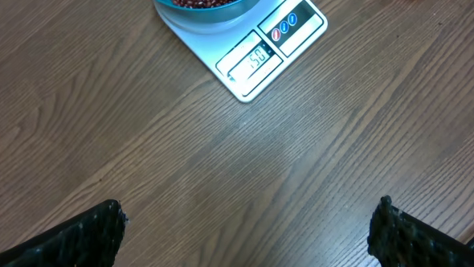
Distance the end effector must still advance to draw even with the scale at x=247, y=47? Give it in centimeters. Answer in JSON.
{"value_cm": 26.4}
